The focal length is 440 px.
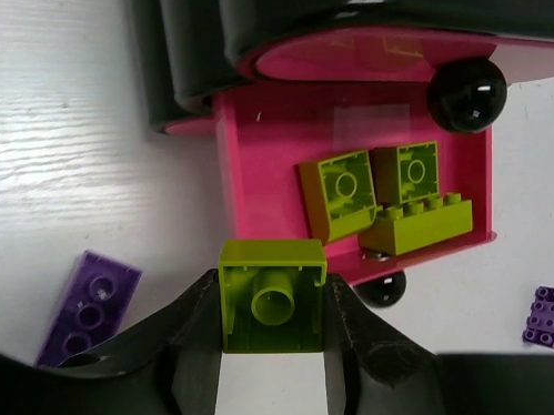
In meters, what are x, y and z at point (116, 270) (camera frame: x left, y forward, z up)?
(0.086, 0.234, -0.034)

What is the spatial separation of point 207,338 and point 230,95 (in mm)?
107

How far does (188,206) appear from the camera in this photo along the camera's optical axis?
27.7 centimetres

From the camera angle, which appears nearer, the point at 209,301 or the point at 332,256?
the point at 209,301

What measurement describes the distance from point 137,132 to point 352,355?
8.72 inches

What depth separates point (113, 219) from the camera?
25.6cm

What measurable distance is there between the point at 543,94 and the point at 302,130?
0.368m

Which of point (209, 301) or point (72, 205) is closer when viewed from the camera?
point (209, 301)

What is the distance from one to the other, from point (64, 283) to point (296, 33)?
0.193 metres

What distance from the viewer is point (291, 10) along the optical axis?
120 millimetres

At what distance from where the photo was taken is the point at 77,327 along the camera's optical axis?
0.226 m

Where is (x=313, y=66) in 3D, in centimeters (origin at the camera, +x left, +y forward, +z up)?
(-1.3, 15.3, 4.9)

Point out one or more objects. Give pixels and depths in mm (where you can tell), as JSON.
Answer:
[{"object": "black knob", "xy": [465, 92], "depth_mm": 168}, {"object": "lime brick", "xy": [273, 312], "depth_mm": 129}, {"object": "open pink drawer", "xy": [241, 174]}]

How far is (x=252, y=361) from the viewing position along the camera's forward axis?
0.963 ft

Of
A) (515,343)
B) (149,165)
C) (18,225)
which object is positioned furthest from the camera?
(515,343)

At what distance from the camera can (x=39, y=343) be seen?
0.768ft

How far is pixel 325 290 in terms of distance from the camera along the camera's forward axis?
12.6 cm

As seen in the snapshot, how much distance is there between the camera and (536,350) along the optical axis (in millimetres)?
447
